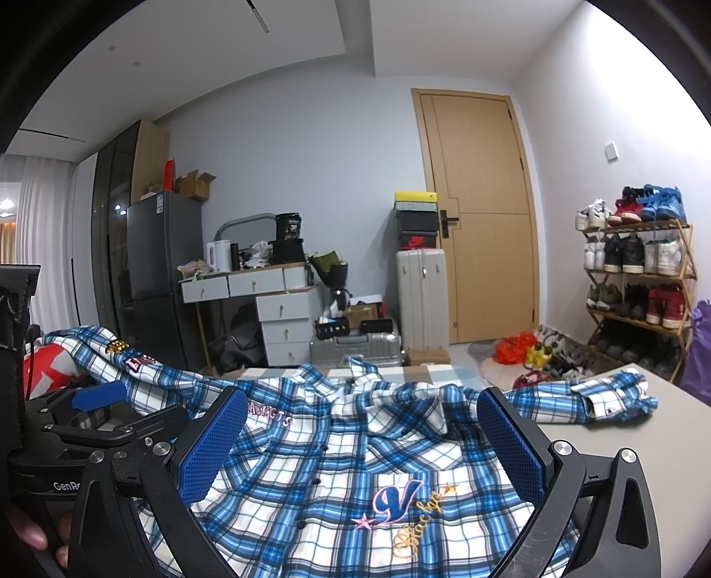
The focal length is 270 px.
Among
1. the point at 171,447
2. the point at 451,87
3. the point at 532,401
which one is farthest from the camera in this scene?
the point at 451,87

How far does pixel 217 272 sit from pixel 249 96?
1.61m

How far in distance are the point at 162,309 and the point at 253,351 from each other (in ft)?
2.47

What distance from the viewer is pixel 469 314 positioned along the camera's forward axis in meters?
1.98

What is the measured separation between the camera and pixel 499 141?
172.3 cm

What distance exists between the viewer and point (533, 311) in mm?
1959

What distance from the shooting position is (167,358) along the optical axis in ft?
5.34

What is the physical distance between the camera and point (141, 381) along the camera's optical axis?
0.34m

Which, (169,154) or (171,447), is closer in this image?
(171,447)

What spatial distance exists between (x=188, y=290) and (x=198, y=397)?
4.880ft

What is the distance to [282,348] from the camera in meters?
1.64

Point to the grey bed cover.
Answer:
(667, 427)

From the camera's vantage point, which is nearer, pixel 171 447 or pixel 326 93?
pixel 171 447

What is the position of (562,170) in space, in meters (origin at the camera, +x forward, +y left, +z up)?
(1.375, -1.396, 0.956)

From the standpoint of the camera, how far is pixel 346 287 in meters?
1.96

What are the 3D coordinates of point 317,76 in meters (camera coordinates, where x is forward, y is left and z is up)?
(1.669, 0.383, 1.913)

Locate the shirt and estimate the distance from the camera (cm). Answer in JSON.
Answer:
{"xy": [338, 467], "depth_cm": 32.1}

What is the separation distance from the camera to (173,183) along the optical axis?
5.484ft

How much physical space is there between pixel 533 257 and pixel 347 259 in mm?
1473
